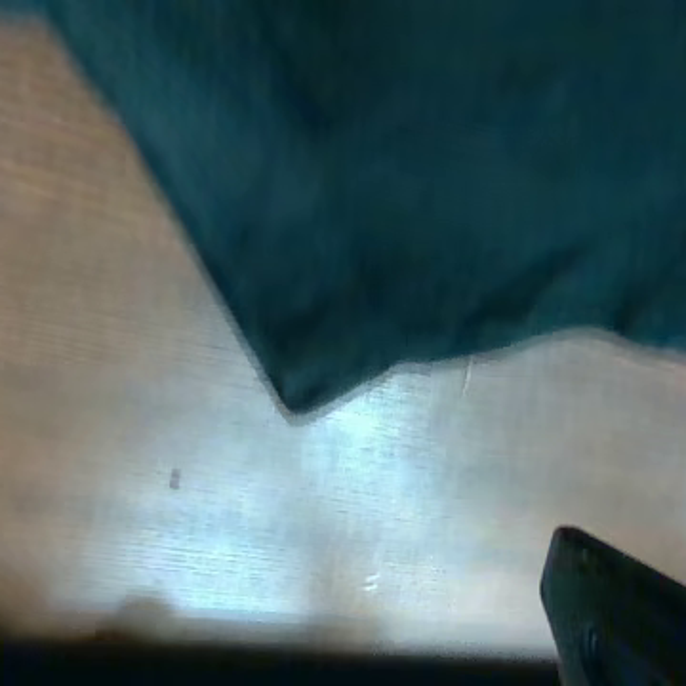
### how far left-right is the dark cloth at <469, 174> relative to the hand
Around 4.3 centimeters right.

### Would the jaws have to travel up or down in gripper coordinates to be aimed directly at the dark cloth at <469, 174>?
Shift up.

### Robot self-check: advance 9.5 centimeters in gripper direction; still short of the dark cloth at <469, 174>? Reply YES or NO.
NO

